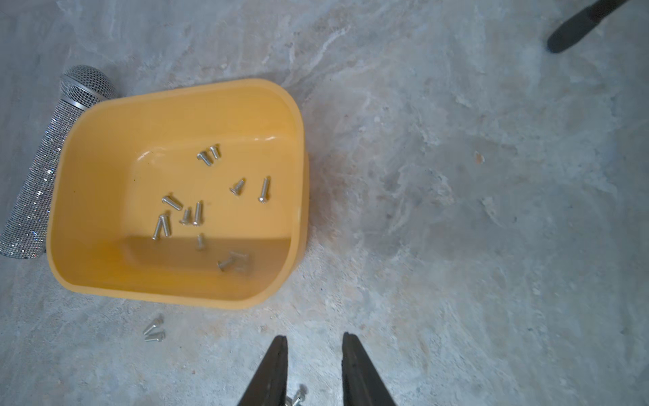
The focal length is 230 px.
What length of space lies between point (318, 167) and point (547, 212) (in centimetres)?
19.3

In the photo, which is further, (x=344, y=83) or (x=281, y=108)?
(x=344, y=83)

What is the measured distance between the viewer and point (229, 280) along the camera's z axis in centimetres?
22.5

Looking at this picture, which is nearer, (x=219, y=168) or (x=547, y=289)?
(x=547, y=289)

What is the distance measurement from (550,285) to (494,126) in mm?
126

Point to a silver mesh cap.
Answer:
(38, 169)

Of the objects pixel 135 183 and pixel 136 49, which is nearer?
pixel 135 183

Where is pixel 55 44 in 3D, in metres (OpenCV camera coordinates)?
(-0.415, -0.257, 0.367)

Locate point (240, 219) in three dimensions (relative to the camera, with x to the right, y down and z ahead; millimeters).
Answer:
(-78, 4, 241)

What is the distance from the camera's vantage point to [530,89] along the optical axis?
19.5 cm

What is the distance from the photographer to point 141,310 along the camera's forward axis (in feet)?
0.853

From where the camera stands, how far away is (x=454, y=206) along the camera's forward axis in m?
0.197

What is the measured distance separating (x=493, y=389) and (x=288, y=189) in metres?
0.228

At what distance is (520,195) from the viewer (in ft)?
0.612

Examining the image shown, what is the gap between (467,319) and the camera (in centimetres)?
18.4

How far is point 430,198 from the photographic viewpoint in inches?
7.97

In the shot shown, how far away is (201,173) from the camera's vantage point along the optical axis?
0.259 meters

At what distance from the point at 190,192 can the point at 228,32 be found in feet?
0.630
